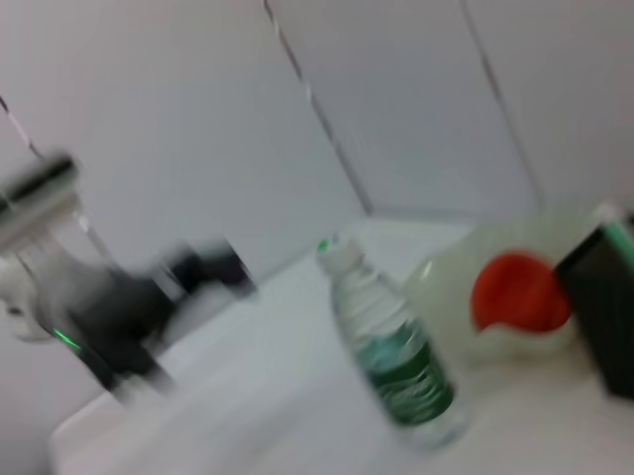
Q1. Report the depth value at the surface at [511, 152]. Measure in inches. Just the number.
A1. 26.9

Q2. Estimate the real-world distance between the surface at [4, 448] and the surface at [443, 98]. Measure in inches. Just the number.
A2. 29.4

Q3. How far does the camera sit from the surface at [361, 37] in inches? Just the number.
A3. 30.9

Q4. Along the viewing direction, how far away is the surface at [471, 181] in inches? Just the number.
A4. 30.6

